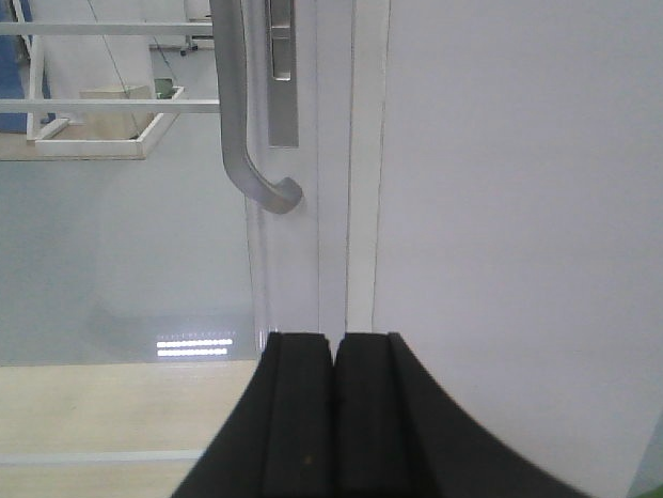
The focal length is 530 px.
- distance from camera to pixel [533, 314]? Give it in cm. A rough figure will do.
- 63 centimetres
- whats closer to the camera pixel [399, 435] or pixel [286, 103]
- Pixel [399, 435]
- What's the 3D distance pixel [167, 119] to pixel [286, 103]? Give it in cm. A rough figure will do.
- 13 centimetres
